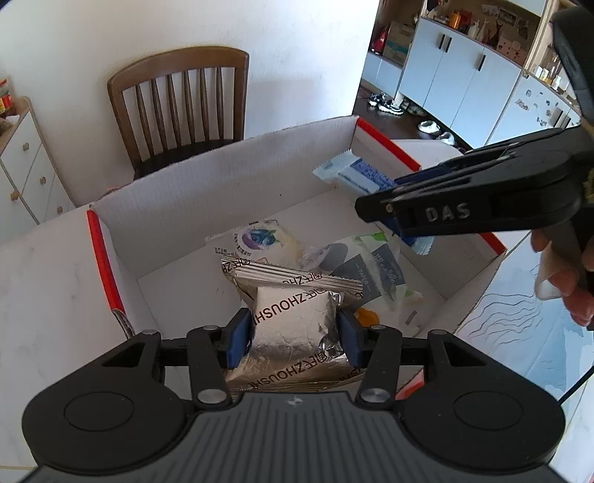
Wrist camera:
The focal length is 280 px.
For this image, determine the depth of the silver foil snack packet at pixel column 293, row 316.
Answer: 137 millimetres.
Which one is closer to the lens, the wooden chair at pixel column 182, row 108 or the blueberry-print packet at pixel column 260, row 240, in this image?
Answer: The blueberry-print packet.
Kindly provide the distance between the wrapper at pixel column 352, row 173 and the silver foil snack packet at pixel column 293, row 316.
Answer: 112 millimetres.
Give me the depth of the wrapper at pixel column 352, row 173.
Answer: 193 millimetres.
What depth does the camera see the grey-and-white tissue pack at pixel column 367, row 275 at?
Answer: 231 millimetres.
